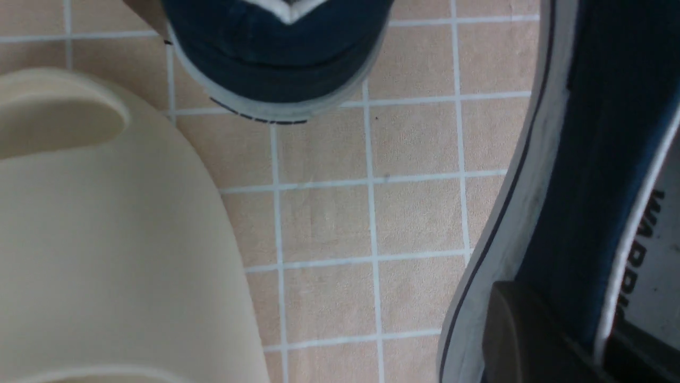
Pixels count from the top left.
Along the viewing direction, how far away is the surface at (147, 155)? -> roughly 20.1 cm
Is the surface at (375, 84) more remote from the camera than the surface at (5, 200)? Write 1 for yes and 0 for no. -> 1
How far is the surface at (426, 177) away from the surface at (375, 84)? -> roughly 5.4 cm
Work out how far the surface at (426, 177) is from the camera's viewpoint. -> roughly 24.5 cm
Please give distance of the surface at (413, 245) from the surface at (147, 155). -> roughly 13.2 cm
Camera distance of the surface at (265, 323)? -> roughly 23.6 cm
